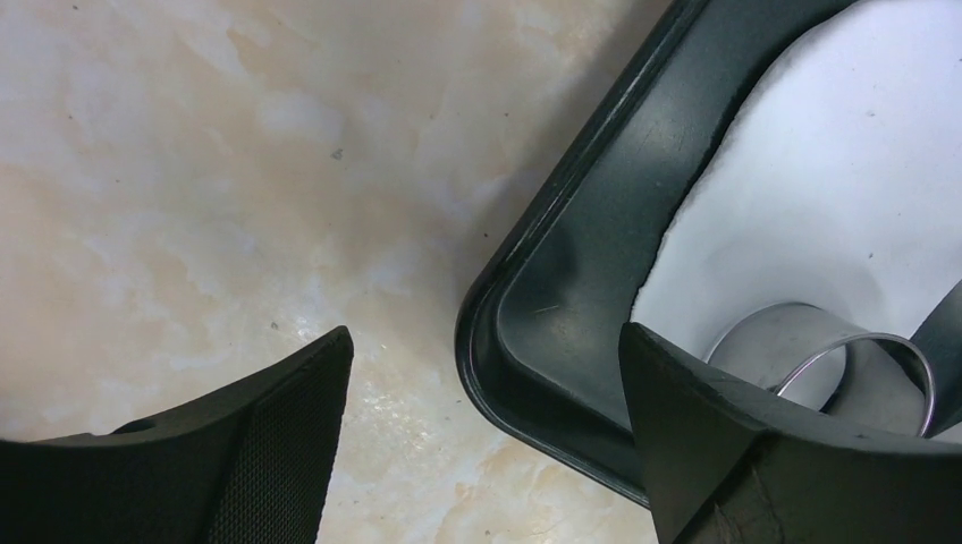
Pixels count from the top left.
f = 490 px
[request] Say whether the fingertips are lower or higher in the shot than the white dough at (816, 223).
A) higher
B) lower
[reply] B
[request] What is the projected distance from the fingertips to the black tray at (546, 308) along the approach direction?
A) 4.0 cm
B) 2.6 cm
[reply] B
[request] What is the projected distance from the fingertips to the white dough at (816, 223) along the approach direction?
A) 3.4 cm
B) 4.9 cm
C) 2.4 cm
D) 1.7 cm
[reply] B
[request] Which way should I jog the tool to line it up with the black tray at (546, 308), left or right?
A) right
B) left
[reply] A
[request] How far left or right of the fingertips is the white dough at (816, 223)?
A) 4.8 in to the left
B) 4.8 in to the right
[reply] B
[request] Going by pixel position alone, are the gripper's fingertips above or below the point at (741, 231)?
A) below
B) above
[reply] A
